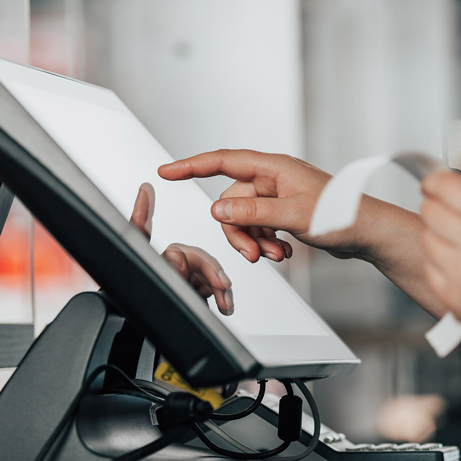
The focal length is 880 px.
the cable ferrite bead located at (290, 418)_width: 16 millimeters
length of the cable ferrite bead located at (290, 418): 32 millimeters
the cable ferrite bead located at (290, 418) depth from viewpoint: 624 millimeters
